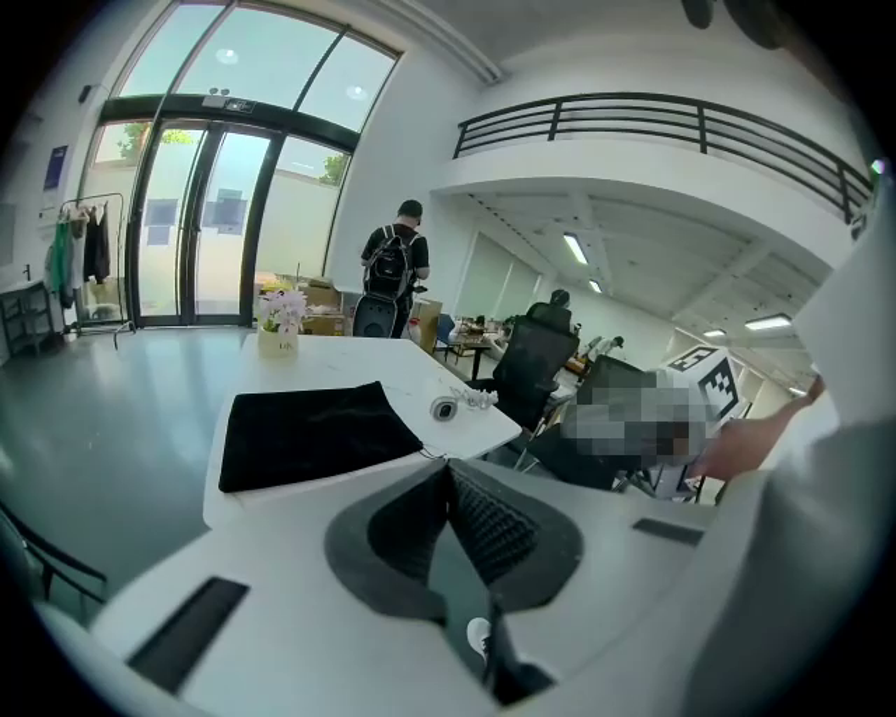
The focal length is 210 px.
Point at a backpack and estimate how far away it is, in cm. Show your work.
Position in the image: (389, 268)
Opposite edges: (371, 257), (413, 269)
Apparent size = √((413 − 371)² + (269 − 257)²) = 44 px
True size ≈ 32.6 cm
Distance from the camera = focal length × true size ÷ apparent size = 210 × 32.6 ÷ 44 = 155.6 cm
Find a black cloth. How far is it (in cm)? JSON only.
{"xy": [294, 437], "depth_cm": 32.2}
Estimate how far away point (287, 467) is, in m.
0.267
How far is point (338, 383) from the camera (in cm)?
53.7
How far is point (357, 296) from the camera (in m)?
2.399
